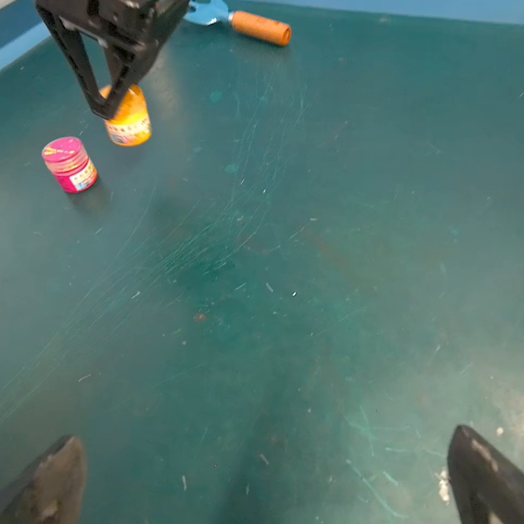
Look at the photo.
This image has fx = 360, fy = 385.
Robot, is the short pink jar near (x=68, y=163) under 27 inches from your finger tips?
(A) No
(B) Yes
B
